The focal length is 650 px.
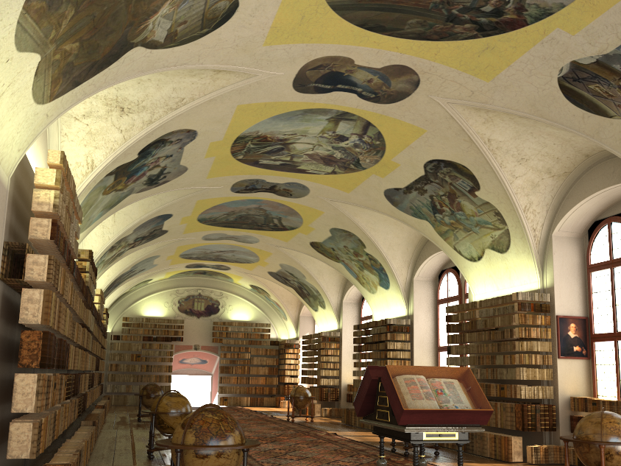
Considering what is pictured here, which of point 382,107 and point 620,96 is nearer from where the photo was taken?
point 620,96

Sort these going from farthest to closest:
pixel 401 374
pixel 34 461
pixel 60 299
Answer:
pixel 34 461
pixel 60 299
pixel 401 374

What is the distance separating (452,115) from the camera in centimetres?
1354

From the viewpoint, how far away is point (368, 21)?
10.7 metres

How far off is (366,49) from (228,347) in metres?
28.3

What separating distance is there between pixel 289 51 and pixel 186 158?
17.6ft

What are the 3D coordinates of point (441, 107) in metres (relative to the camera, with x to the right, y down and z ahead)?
(2.68, -2.55, 13.41)

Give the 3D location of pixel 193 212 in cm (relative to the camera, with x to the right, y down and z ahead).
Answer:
(-397, -70, 2233)

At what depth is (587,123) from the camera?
38.9ft

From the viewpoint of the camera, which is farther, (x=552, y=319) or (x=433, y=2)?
(x=552, y=319)

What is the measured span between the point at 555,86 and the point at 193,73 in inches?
250

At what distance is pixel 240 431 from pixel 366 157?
10.1 meters

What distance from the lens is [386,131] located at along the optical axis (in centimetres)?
1504

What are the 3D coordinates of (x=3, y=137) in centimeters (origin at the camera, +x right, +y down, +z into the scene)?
(-349, -108, 750)

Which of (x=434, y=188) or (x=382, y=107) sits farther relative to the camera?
(x=434, y=188)

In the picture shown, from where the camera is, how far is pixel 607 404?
13.5 m

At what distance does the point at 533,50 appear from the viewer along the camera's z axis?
35.7 ft

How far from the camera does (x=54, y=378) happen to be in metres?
9.86

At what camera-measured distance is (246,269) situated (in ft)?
112

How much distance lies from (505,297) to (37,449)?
11.1 m

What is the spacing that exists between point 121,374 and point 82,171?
25309 mm

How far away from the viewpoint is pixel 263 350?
38.0 metres

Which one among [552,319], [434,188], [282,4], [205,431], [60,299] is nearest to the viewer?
[205,431]
